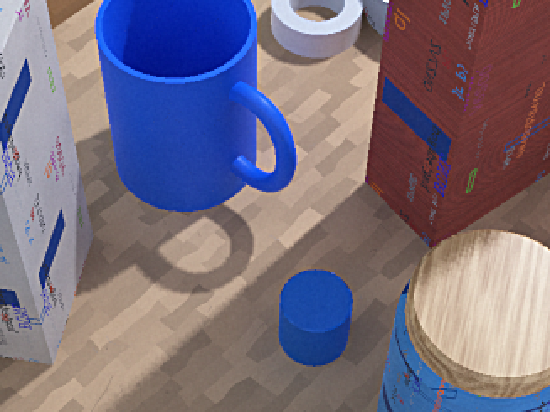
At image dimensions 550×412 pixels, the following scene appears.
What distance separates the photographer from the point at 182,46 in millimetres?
602

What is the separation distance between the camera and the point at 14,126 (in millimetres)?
438

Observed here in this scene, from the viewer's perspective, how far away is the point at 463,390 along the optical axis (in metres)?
0.432

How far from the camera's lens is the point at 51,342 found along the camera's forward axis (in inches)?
21.09

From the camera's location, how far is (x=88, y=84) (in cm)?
64.8

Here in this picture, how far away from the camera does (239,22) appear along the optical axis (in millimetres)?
566

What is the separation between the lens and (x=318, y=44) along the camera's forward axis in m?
0.654

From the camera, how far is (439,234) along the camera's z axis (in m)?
0.579
